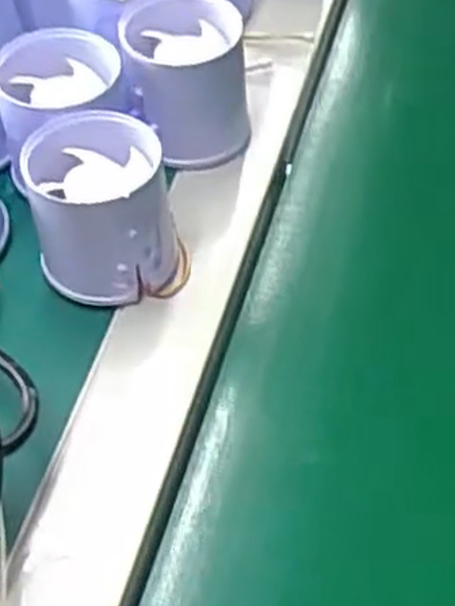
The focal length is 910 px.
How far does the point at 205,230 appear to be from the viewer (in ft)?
1.395

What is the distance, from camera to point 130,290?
0.368 metres

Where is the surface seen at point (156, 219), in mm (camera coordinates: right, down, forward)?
(-26, -30, 352)

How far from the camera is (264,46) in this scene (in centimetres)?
47.6

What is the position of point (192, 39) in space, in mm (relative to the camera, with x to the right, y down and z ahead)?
(-14, -114, 425)

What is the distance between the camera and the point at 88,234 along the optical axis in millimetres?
347

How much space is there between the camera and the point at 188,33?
42.5cm

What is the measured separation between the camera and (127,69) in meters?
0.393

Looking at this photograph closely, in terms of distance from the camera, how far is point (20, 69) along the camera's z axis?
40.6cm

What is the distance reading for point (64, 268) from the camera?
36.4 centimetres

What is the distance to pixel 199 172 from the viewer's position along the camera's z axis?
1.398ft
